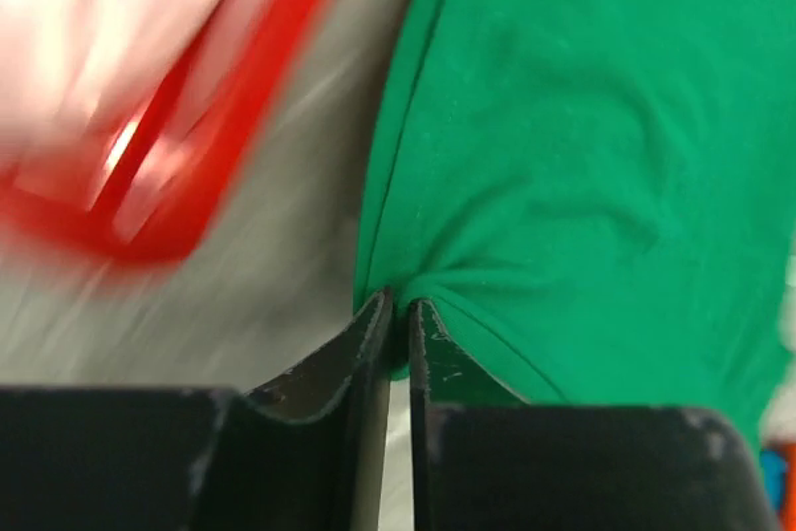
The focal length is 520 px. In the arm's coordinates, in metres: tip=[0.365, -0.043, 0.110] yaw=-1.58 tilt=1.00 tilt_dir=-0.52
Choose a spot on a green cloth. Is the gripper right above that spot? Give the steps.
Green cloth: pixel (612, 132)
Going straight down, the gripper lands at: (274, 271)
Error right in the picture ≈ 0.198 m
Error up in the picture ≈ 0.077 m
Picture right, in the arm's axes = (cos(yaw), sin(yaw)) = (cos(-1.58), sin(-1.58)) = (-0.009, -1.000)
Picture up, in the arm's axes = (-sin(yaw), cos(yaw)) = (1.000, -0.009)
Move = error right × picture right + error up × picture up = 0.198 × (-0.009, -1.000) + 0.077 × (1.000, -0.009) = (0.075, -0.199) m
Target = tip + move = (0.365, -0.043) + (0.075, -0.199) = (0.440, -0.242) m
Length of the move = √(0.075² + (-0.199)²) = 0.213 m
Lined up (within 0.02 m)? 0.213 ≥ 0.02, so no
